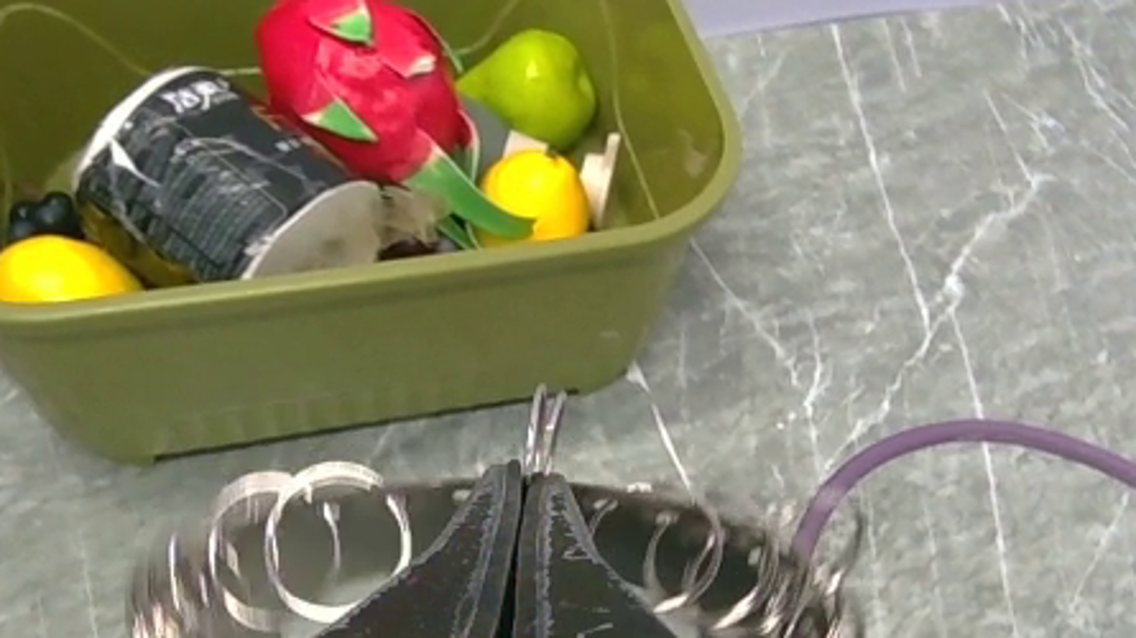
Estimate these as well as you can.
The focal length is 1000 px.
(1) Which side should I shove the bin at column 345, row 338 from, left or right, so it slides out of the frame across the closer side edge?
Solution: Right
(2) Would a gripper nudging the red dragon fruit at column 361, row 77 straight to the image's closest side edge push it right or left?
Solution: Left
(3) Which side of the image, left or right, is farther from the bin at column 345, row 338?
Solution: Right
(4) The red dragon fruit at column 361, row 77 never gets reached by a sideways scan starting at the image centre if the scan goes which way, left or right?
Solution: Right
